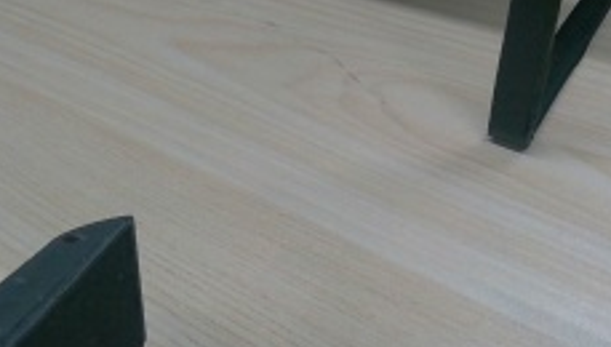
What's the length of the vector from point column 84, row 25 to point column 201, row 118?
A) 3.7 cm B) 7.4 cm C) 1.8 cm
B) 7.4 cm
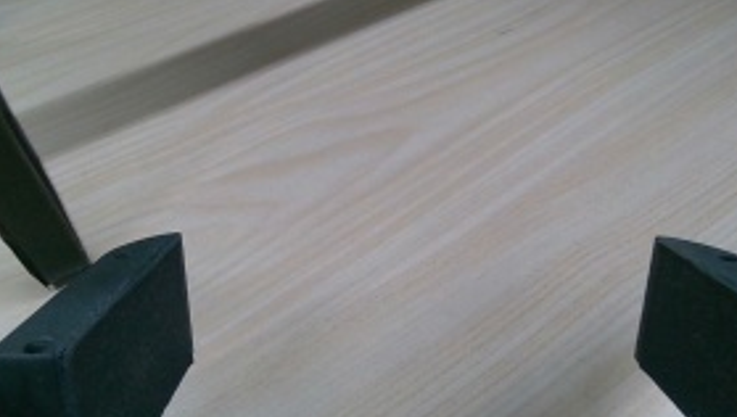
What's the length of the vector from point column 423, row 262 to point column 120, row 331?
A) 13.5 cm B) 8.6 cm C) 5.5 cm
B) 8.6 cm
